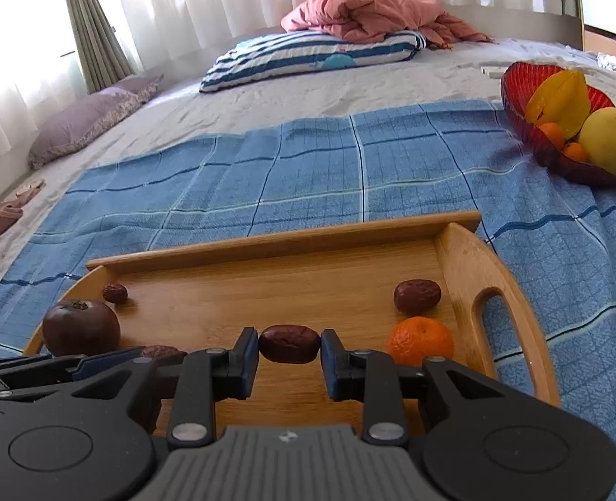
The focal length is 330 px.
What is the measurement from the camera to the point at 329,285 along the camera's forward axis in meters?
0.24

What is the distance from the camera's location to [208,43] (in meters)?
1.30

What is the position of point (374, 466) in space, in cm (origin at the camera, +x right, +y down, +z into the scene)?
(1.2, 3.6, 4.7)

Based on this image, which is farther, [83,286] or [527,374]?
[83,286]

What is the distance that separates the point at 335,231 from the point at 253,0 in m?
1.45

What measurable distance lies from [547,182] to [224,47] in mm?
1487

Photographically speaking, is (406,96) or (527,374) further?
(406,96)

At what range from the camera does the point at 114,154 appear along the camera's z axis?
0.71 m

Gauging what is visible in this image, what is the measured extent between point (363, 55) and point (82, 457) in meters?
0.99

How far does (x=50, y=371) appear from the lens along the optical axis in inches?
5.30

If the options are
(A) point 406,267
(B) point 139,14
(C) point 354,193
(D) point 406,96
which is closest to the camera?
(A) point 406,267

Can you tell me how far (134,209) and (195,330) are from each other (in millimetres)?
245

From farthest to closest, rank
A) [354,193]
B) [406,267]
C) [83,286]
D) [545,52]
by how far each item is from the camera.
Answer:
[545,52] > [354,193] > [83,286] > [406,267]

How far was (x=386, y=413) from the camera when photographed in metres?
0.06

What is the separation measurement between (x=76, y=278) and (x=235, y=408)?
0.872ft

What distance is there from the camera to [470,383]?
3.02 inches

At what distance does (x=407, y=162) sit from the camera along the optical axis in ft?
1.19

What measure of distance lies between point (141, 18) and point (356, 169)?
1.57 m

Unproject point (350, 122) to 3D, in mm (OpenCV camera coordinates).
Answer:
(64, -189, 473)

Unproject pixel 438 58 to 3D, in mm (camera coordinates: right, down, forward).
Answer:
(384, -552, 810)

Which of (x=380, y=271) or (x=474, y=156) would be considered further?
(x=474, y=156)

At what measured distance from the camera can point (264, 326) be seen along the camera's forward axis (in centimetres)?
22.7

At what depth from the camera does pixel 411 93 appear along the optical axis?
0.59 metres
